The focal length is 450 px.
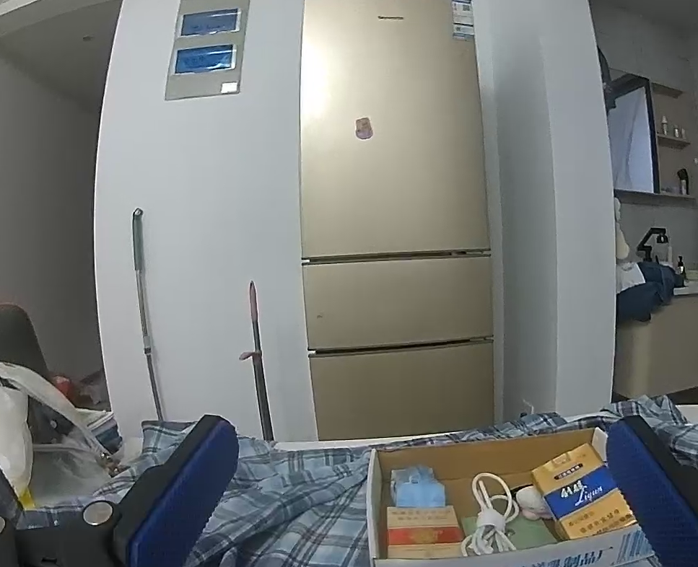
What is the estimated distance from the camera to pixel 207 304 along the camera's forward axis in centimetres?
168.7

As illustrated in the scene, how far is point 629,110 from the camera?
5.934ft

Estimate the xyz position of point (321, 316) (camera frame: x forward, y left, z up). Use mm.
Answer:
(1200, 75, -88)

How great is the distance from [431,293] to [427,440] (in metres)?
0.729

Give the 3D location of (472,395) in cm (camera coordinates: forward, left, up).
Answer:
(122.3, -35.2, -32.7)

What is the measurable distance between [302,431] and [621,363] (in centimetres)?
127.2

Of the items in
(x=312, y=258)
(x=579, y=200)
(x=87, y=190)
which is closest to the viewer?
(x=312, y=258)

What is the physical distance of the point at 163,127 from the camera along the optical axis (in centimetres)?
164.3

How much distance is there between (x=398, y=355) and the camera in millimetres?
1210

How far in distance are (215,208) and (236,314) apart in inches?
16.44

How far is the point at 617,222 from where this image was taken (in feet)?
4.370

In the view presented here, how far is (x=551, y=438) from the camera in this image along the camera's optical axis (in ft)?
1.329

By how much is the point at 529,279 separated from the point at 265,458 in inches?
51.06

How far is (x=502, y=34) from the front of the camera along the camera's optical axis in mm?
1564

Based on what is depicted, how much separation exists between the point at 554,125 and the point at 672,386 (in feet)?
3.551

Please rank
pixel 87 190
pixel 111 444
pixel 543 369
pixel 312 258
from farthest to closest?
pixel 87 190, pixel 543 369, pixel 312 258, pixel 111 444

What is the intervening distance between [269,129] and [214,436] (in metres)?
1.708

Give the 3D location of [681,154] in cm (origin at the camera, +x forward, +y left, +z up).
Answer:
(172.1, -166.1, 68.5)

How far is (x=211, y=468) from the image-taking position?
0.328 ft

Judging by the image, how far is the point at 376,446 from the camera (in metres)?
0.510

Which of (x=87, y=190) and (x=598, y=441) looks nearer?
(x=598, y=441)

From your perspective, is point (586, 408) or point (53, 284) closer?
point (586, 408)
